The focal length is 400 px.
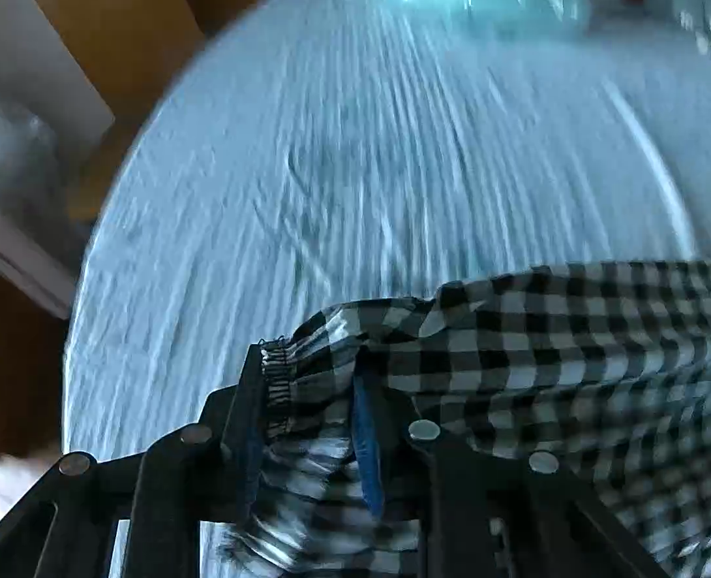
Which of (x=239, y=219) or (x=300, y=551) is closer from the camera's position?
(x=300, y=551)

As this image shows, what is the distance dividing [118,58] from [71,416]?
0.790m

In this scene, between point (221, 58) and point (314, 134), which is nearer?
point (314, 134)

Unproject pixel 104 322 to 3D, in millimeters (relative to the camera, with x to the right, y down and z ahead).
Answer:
(-187, 29, 258)

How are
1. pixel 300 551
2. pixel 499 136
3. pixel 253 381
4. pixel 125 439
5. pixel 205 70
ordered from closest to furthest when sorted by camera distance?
pixel 253 381, pixel 300 551, pixel 125 439, pixel 499 136, pixel 205 70

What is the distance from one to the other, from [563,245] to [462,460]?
19.2 cm

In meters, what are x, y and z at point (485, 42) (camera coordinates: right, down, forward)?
(0.135, -0.235, 0.325)

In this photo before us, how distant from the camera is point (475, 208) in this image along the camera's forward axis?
0.243 m

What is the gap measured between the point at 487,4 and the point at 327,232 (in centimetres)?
24.4

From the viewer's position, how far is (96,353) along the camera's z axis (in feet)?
0.810

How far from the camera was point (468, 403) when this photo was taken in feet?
0.493

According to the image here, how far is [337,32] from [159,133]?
8.73 inches

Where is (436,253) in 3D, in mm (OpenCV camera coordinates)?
(48, -20, 233)

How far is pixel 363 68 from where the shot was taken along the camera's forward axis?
1.087 feet

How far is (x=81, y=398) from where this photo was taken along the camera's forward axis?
0.232m

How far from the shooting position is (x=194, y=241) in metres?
0.277

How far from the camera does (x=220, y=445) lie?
7.4 centimetres

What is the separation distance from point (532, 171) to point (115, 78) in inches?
34.88

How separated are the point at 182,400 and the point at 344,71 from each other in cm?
30.8

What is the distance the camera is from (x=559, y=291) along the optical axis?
0.172m

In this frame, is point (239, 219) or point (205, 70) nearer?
point (239, 219)

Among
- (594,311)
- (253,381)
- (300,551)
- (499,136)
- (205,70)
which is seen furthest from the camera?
(205,70)

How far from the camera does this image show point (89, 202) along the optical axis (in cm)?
69.7
